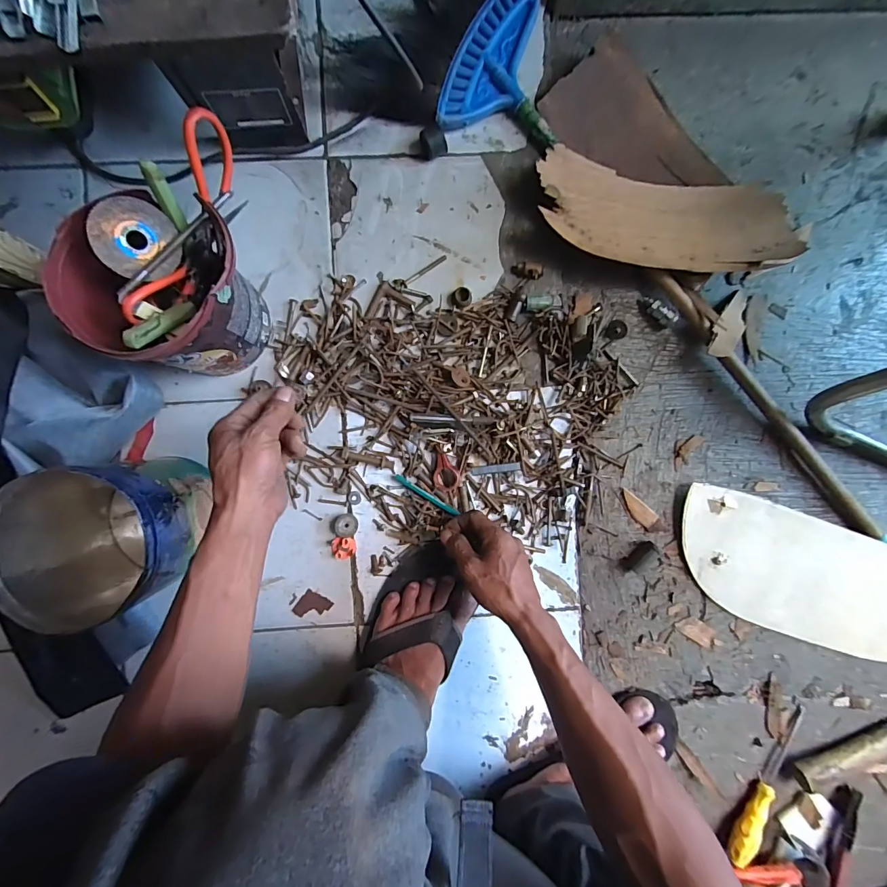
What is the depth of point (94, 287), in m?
0.366
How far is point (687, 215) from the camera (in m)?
0.485
